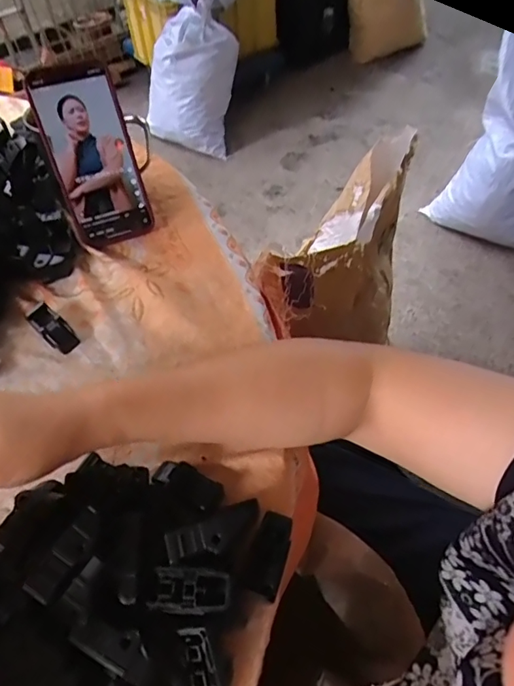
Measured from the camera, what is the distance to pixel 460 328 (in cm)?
134.6

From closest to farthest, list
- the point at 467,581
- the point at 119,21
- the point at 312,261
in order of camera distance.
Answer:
the point at 467,581 < the point at 312,261 < the point at 119,21

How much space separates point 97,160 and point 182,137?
103.8 cm

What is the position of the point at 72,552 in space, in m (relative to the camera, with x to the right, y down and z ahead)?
(-0.098, 0.112, 0.261)

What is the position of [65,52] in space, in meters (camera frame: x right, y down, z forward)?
(-0.595, -0.904, 1.525)

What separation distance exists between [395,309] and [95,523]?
1158mm

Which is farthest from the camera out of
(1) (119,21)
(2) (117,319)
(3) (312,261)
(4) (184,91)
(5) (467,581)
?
(1) (119,21)

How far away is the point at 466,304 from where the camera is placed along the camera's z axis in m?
1.384

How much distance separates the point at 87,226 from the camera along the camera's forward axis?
1.537 ft

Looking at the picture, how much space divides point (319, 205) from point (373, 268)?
0.606m

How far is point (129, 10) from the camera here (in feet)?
4.394

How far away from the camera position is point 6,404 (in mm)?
261

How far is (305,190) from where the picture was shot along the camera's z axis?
1364 millimetres

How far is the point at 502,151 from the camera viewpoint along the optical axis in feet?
4.448

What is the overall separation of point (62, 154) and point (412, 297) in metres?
1.104

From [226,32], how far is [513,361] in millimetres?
1124

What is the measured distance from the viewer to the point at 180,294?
0.438 m

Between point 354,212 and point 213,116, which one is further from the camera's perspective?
point 213,116

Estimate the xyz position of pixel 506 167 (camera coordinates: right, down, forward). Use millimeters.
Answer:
(772, -541, 1516)

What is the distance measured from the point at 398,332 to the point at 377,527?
0.815m

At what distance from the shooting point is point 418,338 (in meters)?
1.306

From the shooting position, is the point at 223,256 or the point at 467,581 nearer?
the point at 467,581
